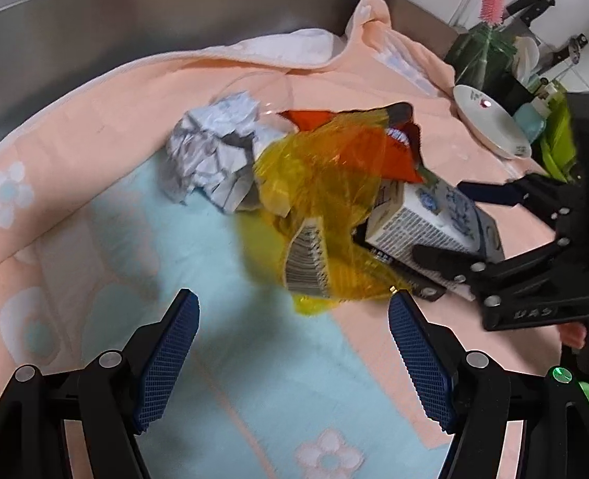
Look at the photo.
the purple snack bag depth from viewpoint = not in the image
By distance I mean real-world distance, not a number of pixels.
pixel (268, 301) to pixel (131, 115) straight line = 6.5 inches
pixel (30, 259) depth from viewpoint = 5.7 inches
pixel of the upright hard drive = can't see any upright hard drive
